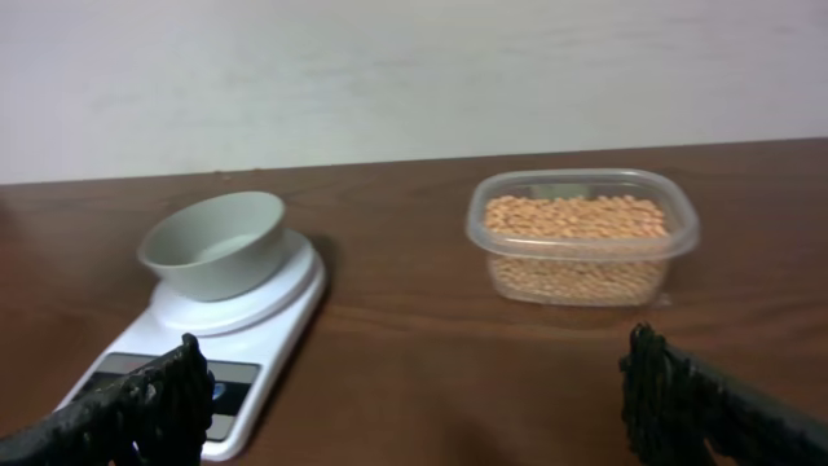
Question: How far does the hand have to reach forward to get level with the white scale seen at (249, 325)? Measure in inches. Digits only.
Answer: 7.8

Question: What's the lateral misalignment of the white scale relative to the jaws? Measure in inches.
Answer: left 5.1

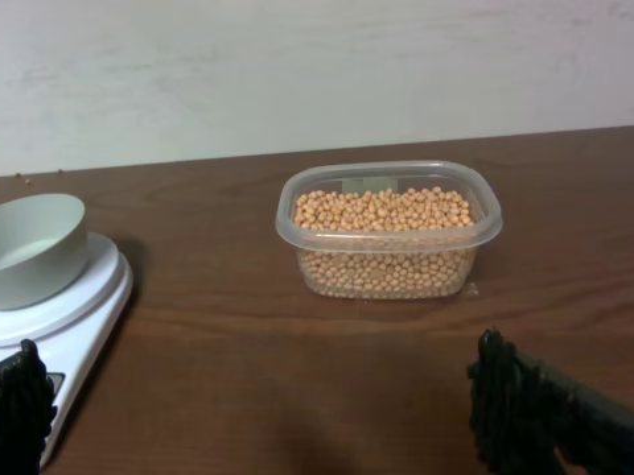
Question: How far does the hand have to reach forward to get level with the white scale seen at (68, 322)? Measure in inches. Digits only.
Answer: 7.6

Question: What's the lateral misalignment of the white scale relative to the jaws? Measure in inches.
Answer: left 5.6

